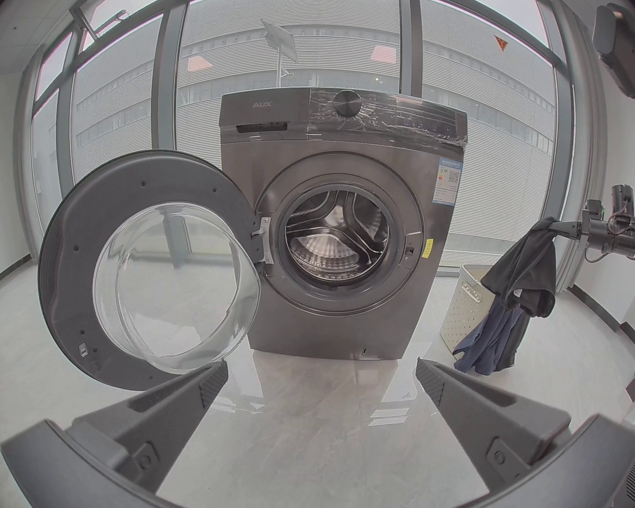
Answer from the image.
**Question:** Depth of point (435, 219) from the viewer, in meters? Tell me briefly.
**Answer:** Roughly 0.461 m.

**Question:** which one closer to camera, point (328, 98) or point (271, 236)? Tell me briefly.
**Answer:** Looks like point (328, 98).

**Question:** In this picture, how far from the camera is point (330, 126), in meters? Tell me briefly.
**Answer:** Approximately 0.389 m.

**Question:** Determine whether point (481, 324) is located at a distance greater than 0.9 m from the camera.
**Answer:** No.

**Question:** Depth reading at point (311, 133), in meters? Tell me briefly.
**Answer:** That's 0.400 m.

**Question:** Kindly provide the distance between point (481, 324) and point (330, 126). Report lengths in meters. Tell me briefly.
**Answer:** It's about 0.743 m.

